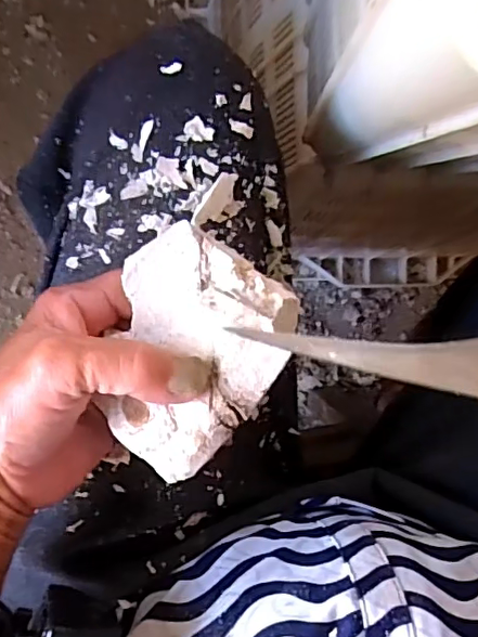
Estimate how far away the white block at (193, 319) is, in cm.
24.2
